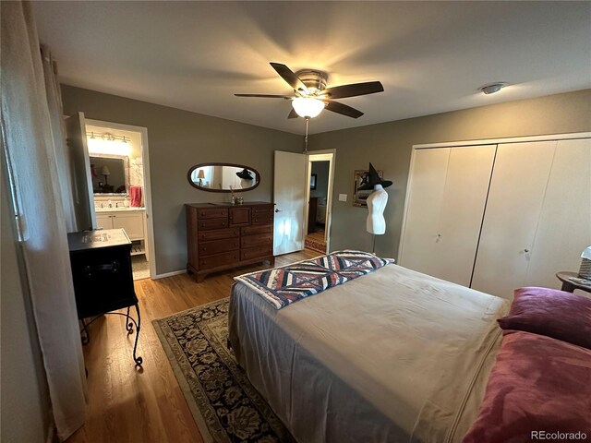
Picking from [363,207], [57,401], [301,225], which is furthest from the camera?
[301,225]

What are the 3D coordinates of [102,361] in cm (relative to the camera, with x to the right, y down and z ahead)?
(-153, 111, 180)

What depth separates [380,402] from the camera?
2.86ft

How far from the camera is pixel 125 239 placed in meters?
1.70

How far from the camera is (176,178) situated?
10.5 feet

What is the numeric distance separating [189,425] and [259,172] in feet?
11.1

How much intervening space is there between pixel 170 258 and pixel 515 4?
4008 mm

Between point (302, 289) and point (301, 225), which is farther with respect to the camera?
point (301, 225)

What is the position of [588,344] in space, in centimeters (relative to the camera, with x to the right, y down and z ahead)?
(130, 55, 101)

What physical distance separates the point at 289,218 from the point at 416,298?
3.17 metres

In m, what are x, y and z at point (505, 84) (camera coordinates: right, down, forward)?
(1.82, -1.19, 1.96)

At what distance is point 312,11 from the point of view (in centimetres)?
123

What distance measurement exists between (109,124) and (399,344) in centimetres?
353

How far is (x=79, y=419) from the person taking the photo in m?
1.32

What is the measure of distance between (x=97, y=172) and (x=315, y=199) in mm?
4655

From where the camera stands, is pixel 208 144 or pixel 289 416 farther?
pixel 208 144

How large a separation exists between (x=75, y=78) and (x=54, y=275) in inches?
86.8

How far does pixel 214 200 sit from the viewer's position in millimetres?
3641

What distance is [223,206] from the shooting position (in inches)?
127

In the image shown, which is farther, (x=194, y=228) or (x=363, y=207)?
(x=363, y=207)

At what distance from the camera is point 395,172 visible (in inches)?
129

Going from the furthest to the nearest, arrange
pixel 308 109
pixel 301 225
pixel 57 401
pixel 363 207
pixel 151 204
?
1. pixel 301 225
2. pixel 363 207
3. pixel 151 204
4. pixel 308 109
5. pixel 57 401

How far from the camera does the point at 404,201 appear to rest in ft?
10.5
